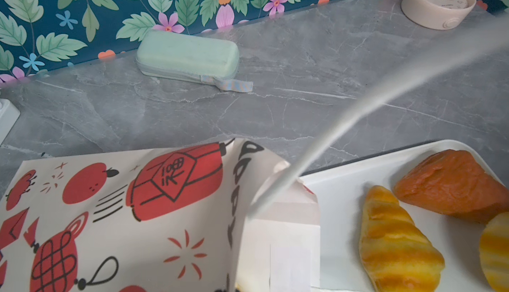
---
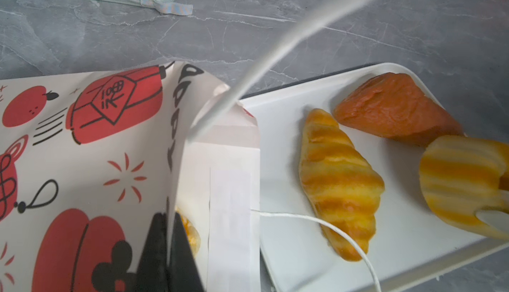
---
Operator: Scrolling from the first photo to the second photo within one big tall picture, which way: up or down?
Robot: down
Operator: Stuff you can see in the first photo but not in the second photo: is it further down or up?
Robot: up
